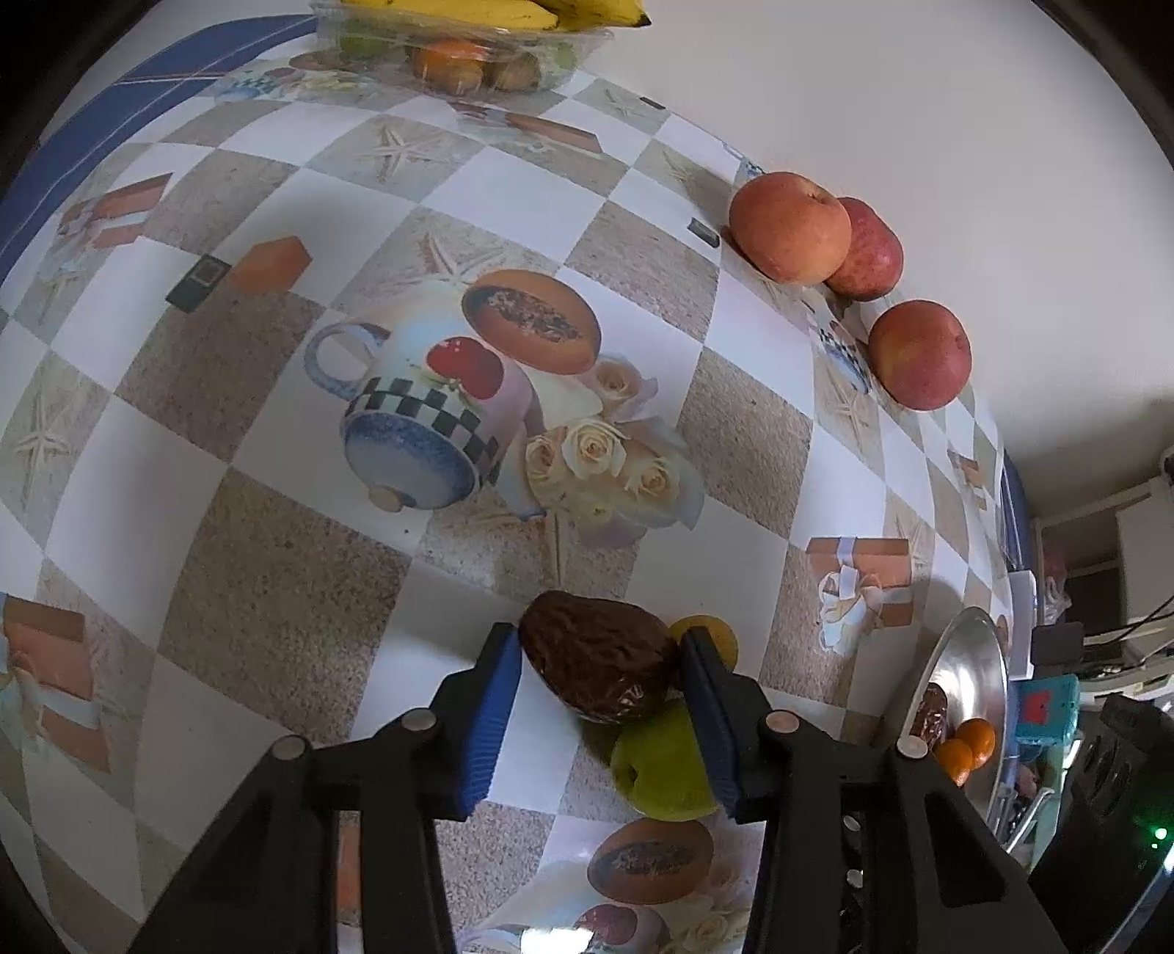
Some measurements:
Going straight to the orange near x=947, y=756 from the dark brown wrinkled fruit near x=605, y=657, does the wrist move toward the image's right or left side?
right
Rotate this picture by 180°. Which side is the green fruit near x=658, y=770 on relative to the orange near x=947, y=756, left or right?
right
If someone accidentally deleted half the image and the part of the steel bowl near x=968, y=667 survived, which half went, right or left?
left
